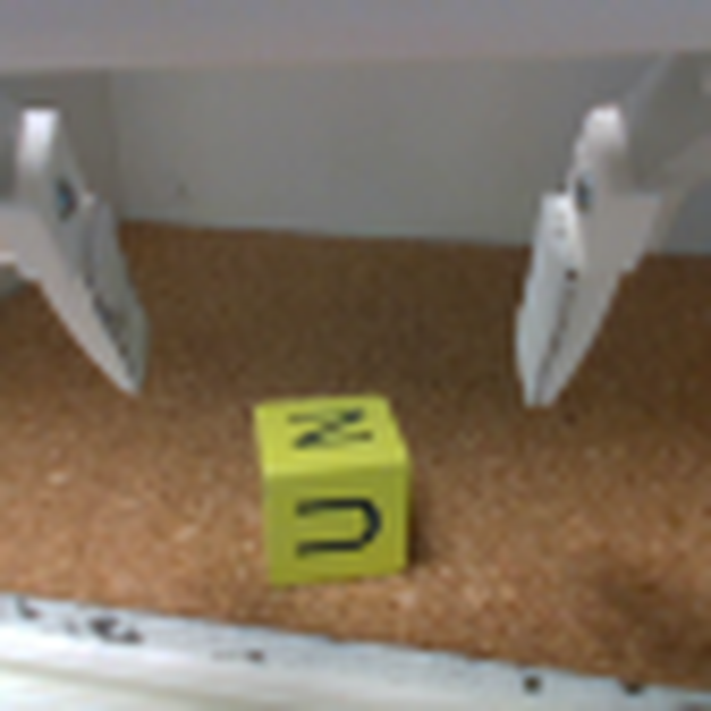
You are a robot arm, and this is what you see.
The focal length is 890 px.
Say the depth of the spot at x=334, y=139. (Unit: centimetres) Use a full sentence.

The depth of the spot at x=334, y=139 is 48.8 cm.

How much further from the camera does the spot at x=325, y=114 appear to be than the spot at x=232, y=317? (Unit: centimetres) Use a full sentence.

The depth of the spot at x=325, y=114 exceeds that of the spot at x=232, y=317 by 10.3 cm.

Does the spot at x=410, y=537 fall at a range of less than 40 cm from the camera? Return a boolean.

True

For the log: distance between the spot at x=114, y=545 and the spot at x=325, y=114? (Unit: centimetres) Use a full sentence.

The straight-line distance between the spot at x=114, y=545 and the spot at x=325, y=114 is 31.3 cm.

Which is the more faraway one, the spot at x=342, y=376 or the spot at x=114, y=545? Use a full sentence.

Comparing the spot at x=114, y=545 and the spot at x=342, y=376, the more distant object is the spot at x=342, y=376.

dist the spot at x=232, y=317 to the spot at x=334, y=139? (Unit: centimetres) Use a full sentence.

Going straight from the spot at x=232, y=317 to the spot at x=334, y=139 covers 15.3 cm.

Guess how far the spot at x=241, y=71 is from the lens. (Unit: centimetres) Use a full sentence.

The camera is separated from the spot at x=241, y=71 by 48.6 cm.

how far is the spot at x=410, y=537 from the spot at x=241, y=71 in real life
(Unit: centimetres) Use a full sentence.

A string stretched from the spot at x=241, y=71 to the spot at x=410, y=537 would measure 33.2 cm.

